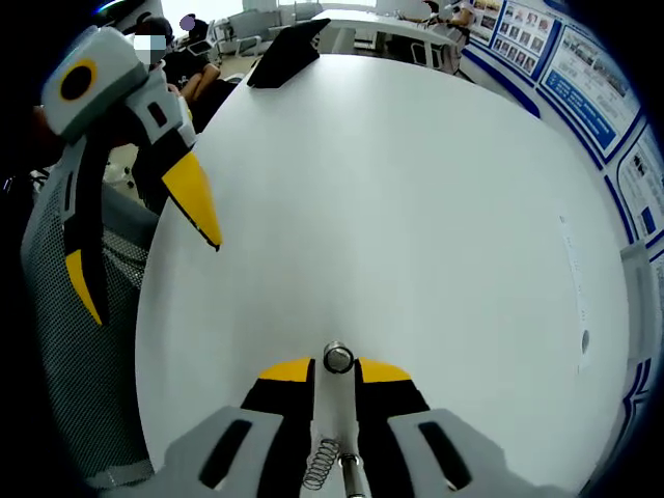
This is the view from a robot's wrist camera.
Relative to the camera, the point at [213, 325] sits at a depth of 15.3 cm.
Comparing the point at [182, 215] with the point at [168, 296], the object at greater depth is the point at [182, 215].
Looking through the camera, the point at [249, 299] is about 16.3 cm away.
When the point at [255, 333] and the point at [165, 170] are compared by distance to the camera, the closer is the point at [165, 170].
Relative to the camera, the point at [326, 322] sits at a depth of 16.0 cm.
